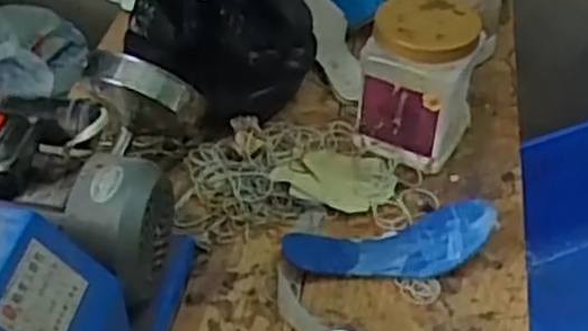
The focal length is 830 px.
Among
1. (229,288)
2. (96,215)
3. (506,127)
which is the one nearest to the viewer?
(96,215)

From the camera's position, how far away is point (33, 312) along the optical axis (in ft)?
1.989

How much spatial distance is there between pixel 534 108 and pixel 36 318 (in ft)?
4.097

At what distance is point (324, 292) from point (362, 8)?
20.72 inches

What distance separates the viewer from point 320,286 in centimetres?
86.6

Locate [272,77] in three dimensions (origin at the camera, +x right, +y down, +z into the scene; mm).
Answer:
(-29, -115, 1080)

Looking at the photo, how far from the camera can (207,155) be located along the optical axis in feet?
3.361

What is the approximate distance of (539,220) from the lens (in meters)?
1.282

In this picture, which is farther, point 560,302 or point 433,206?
point 560,302

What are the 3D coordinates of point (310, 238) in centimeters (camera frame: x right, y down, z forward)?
(1.8, 7.9, 90.7)

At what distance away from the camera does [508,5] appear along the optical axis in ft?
4.025

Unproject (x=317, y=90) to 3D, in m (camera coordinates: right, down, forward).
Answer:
(0.031, -0.102, 1.125)

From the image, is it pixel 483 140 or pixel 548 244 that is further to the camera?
pixel 548 244

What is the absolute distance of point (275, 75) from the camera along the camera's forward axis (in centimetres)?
108.4

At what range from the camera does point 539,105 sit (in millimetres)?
1646

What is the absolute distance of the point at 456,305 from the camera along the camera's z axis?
0.859m

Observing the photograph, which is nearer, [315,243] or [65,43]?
[315,243]

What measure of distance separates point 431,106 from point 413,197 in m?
0.111

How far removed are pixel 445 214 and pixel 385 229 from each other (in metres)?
0.068

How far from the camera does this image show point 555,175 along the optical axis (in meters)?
1.270

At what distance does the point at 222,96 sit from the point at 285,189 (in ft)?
0.500

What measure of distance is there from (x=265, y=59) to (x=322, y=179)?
19.9cm

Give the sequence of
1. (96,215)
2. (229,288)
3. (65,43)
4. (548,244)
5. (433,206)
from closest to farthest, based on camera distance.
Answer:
1. (96,215)
2. (229,288)
3. (433,206)
4. (548,244)
5. (65,43)
